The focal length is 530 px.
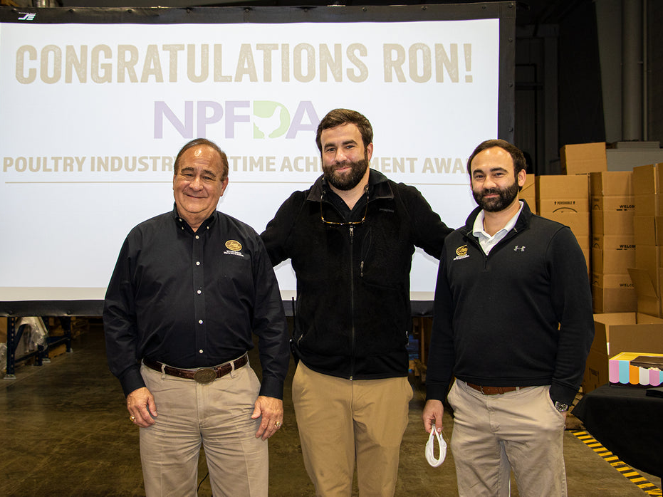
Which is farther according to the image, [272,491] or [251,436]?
[272,491]

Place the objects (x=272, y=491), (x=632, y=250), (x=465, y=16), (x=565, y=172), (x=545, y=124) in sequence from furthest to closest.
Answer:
(x=545, y=124) > (x=565, y=172) > (x=632, y=250) > (x=272, y=491) > (x=465, y=16)

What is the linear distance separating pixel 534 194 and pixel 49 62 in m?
4.16

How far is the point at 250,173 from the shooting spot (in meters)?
2.54

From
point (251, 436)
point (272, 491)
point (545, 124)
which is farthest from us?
point (545, 124)

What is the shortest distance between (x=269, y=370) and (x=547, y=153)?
36.0 ft

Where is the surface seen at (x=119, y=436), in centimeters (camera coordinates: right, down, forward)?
(-157, 140, 394)

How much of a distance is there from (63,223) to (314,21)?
155 cm

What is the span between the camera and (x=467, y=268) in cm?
179

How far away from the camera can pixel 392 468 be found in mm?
1890

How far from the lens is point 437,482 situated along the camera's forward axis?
10.3 feet

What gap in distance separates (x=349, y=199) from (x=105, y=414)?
354cm

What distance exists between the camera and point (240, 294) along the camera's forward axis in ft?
5.97

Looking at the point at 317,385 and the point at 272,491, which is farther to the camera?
the point at 272,491

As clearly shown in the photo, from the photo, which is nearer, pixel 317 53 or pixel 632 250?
pixel 317 53

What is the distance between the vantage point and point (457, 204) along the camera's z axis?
8.24ft

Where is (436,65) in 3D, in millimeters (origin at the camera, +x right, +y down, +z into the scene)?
(503, -872, 2514)

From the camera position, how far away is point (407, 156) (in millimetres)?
2519

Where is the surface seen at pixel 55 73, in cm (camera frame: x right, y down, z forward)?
(-133, -84, 256)

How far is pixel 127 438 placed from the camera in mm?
3914

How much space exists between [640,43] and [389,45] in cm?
715

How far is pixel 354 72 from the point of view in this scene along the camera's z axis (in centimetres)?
252

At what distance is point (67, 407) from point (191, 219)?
3.65 m
